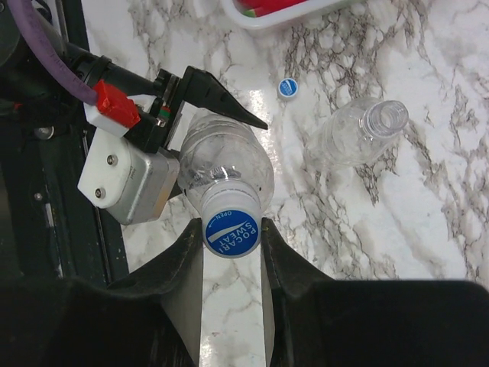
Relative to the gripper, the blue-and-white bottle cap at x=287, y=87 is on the right.
